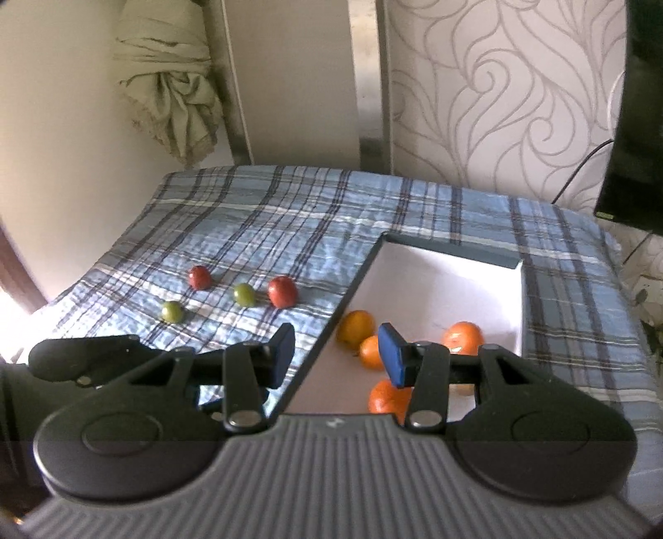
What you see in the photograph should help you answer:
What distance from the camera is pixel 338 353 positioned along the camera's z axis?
271 mm

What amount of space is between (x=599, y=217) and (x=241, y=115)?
2.660ft

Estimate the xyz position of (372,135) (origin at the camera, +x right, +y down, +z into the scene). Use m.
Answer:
(0.070, -0.233, 0.568)

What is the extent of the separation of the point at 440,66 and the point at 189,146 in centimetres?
56.4

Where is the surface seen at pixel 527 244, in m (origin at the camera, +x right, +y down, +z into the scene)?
(0.274, -0.015, 0.381)

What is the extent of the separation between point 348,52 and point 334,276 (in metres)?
0.419

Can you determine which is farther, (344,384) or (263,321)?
(263,321)

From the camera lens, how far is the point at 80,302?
0.357 meters

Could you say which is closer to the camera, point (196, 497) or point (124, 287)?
point (196, 497)

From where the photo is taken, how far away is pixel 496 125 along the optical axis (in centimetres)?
51.0

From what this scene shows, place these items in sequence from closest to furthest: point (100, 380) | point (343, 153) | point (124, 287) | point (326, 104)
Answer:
point (100, 380)
point (124, 287)
point (326, 104)
point (343, 153)

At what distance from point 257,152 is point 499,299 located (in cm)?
61.7

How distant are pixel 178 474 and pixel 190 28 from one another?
73.0cm

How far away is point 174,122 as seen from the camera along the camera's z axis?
1.868 feet

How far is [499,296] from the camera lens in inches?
12.04

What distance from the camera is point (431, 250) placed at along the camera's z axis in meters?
0.348

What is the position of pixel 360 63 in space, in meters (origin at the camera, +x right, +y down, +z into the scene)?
(0.044, -0.347, 0.480)

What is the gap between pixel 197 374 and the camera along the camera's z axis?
0.077 meters

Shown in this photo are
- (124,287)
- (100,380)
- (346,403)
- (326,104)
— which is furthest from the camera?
(326,104)

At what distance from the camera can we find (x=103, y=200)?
535 millimetres

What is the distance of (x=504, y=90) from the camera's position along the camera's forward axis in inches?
18.08

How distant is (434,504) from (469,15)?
634mm
